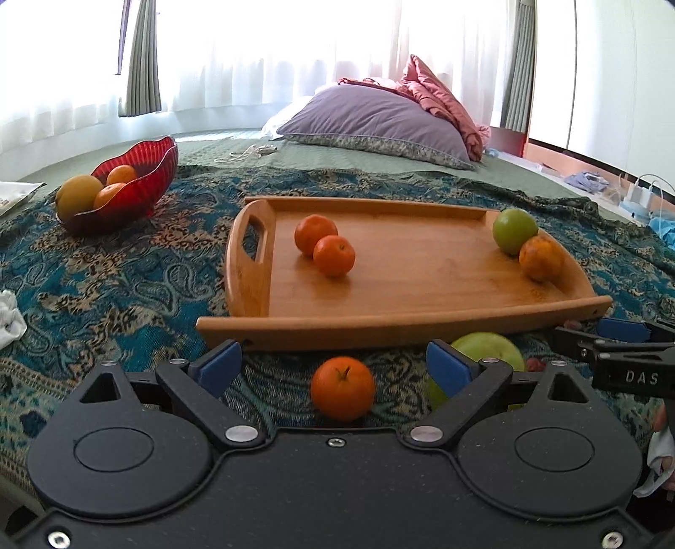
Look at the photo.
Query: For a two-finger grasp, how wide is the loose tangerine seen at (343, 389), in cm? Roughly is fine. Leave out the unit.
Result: 3
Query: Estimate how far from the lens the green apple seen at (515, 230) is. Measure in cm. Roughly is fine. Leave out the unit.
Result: 32
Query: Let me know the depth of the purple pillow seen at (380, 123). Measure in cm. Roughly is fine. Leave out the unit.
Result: 97
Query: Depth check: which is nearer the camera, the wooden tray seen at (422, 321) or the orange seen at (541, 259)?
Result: wooden tray
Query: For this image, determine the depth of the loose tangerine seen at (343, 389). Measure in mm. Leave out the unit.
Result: 148
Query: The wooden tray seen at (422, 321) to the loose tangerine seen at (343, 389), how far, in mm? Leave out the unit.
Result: 76
